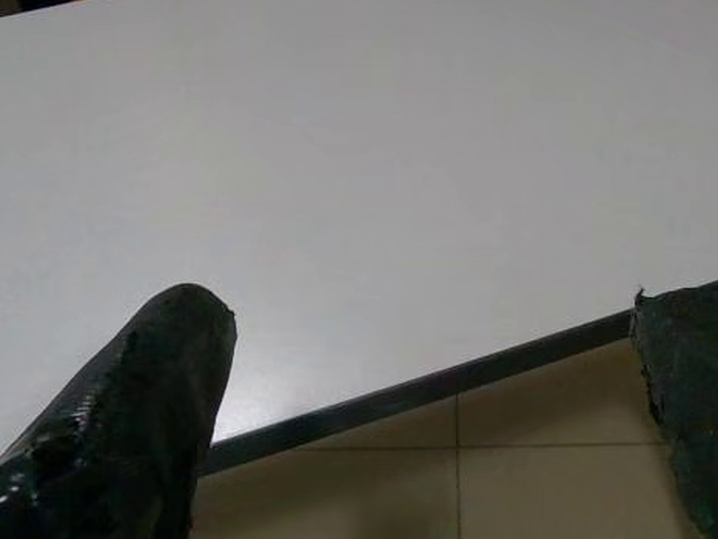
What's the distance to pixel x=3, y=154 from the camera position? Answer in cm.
Its depth is about 42.0 centimetres.
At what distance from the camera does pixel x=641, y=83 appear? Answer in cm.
Around 34.7 centimetres.
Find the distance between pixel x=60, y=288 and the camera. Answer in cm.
About 29.1 centimetres.
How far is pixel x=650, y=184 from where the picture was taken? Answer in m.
Looks like 0.275 metres.
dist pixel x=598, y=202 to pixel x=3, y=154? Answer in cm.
approx 37.3 centimetres
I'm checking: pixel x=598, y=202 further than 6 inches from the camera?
yes
